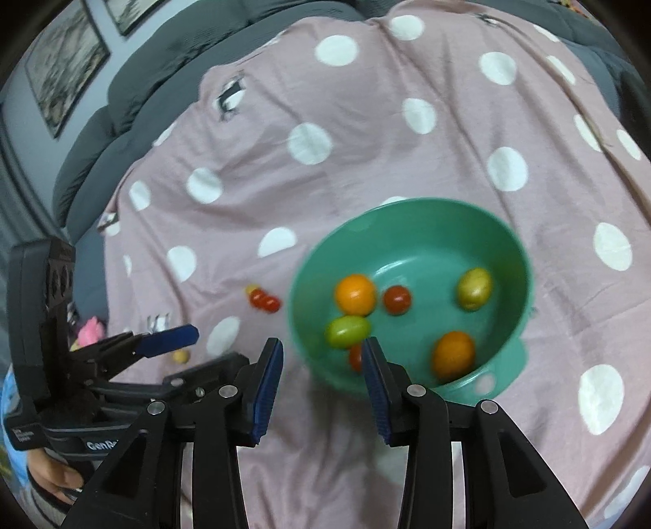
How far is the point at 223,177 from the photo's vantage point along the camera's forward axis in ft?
1.26

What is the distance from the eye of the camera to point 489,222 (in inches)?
7.44

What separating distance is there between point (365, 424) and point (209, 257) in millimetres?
391

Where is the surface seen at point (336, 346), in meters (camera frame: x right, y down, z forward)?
(0.012, 0.065, 0.235)

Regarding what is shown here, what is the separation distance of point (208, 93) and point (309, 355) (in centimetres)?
48.8

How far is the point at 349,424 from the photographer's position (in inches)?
7.41

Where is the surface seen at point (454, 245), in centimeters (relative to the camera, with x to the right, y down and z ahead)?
(14.1, -3.6, 24.5)

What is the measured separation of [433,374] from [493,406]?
0.14 meters

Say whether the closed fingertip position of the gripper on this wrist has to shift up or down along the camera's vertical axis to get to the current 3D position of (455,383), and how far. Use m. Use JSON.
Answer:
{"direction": "down", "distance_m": 0.021}

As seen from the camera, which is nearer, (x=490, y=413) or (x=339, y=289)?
(x=490, y=413)

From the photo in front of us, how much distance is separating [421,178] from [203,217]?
400 mm

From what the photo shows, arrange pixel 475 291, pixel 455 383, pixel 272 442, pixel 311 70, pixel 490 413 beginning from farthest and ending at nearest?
pixel 311 70, pixel 475 291, pixel 272 442, pixel 455 383, pixel 490 413

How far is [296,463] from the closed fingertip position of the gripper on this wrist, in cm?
11.5

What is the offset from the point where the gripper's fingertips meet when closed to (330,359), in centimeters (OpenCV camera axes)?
(0.5, 3.8, 9.6)

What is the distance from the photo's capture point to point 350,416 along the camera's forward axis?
7.61 inches

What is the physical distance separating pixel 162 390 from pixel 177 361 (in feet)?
1.05

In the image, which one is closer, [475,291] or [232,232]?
[475,291]

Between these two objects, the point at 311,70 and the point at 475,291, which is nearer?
the point at 475,291

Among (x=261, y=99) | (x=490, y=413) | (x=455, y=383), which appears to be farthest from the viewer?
(x=261, y=99)

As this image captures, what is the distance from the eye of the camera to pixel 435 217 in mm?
243

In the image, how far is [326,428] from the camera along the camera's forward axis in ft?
0.60

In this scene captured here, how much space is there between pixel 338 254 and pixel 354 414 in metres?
0.16

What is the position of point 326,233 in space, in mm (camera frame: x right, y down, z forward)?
(3, -75, 412)

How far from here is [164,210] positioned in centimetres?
42.8

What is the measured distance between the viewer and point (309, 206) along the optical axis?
41.3 cm

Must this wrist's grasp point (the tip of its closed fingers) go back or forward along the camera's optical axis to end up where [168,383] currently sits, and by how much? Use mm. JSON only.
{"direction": "back", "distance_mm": 36}

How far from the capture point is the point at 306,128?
0.34 metres
